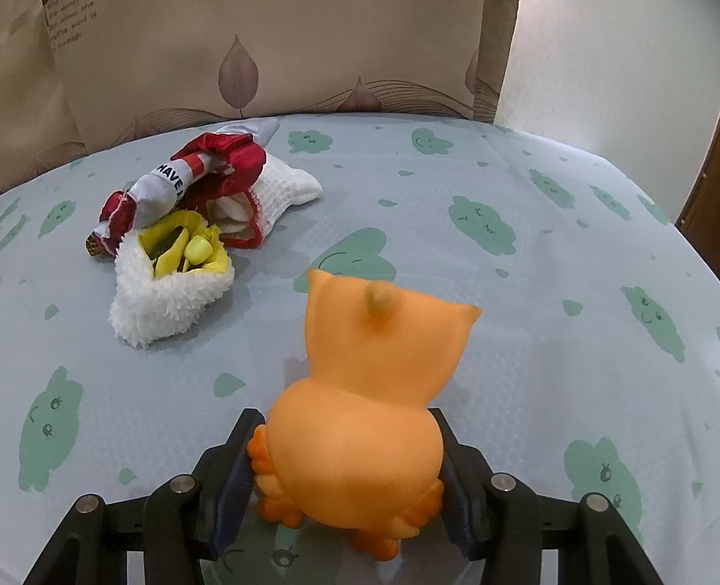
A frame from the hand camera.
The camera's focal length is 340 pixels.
(1) The spot at <309, 176> vs the spot at <361, 258>: is the first one farther from the camera? Answer yes or no.
Solution: yes
(2) depth of the spot at <409, 378>
A rough figure will do. Tell me briefly.
Solution: Looks like 8 cm.
(3) Depth of the spot at <231, 103> from the viewer? A rough figure will do. Answer in a sentence.
Solution: It's roughly 35 cm from the lens.
(4) So how far away from us is the spot at <461, 232> in this picture? A rough figure will do. Tell me briefly.
Solution: 21 cm or so.
(5) Find which of the spot at <113, 475> and the spot at <105, 98> lies farther from the camera. Tell me briefly.
Solution: The spot at <105, 98>, I'd say.
(6) Next, the distance between the spot at <409, 378> and the spot at <105, 98>. A rough figure will do. Answer in a sentence.
Solution: The distance is about 50 cm.
